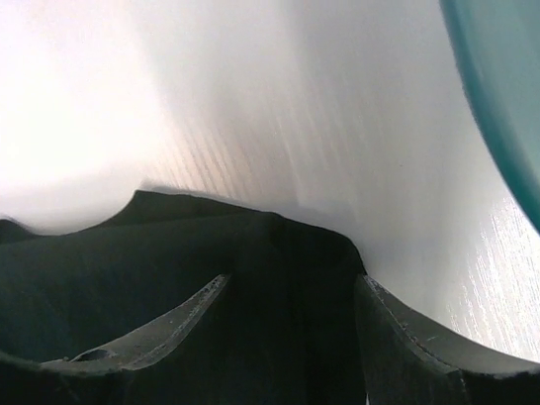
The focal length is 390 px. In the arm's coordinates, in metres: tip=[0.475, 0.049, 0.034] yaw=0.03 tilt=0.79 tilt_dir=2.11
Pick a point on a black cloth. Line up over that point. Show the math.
Black cloth: at (57, 296)
Going straight down, the gripper lands at: (305, 269)
Offset right in the image ≈ -0.135 m
Offset up in the image ≈ -0.027 m
Image right, in the arm's axes = (cos(yaw), sin(yaw)) = (cos(0.03), sin(0.03)) = (1.000, 0.030)
Image up, in the arm's axes = (-sin(yaw), cos(yaw)) = (-0.030, 1.000)
Move = offset right × image right + offset up × image up = -0.135 × (1.000, 0.030) + (-0.027) × (-0.030, 1.000) = (-0.134, -0.031) m
Goal = tip + move = (0.475, 0.049) + (-0.134, -0.031) = (0.341, 0.018) m
Distance to move = √((-0.134)² + (-0.031)²) = 0.138 m
Lined up before the move (within 0.02 m)? 0.138 ≥ 0.02, so no
